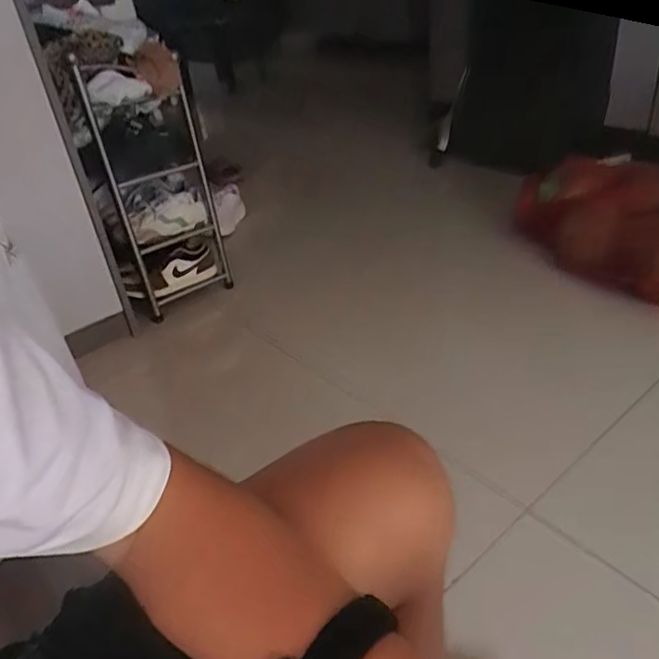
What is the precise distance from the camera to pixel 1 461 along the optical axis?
23.2 centimetres

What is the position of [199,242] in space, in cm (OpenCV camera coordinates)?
(-35.0, -23.3, 158.1)

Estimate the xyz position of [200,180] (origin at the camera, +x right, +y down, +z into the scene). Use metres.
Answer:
(-0.352, -0.405, 1.600)

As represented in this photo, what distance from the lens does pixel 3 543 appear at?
263mm

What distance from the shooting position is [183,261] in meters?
1.580

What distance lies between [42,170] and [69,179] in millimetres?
55

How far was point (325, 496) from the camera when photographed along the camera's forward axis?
0.352 meters

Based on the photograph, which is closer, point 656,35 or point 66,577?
point 66,577

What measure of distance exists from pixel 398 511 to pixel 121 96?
128.0 cm

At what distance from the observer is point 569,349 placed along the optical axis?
1.461 metres

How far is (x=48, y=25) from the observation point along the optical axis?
4.250 ft

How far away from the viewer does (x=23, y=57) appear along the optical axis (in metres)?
1.148

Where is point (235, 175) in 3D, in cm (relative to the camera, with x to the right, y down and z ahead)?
(-37.5, -61.1, 234.0)

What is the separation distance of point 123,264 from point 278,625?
1385 millimetres

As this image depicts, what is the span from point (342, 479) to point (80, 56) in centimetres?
120.4

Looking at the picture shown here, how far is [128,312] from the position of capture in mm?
1501

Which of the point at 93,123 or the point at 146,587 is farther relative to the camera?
the point at 93,123

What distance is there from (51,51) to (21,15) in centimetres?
9.8

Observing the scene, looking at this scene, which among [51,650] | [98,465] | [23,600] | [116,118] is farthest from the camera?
[116,118]

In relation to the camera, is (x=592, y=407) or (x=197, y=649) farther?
(x=592, y=407)

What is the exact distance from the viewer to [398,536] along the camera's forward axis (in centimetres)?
33.9

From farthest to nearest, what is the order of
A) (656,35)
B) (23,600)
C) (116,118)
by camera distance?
(656,35) > (116,118) > (23,600)

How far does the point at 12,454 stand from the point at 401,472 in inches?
8.54
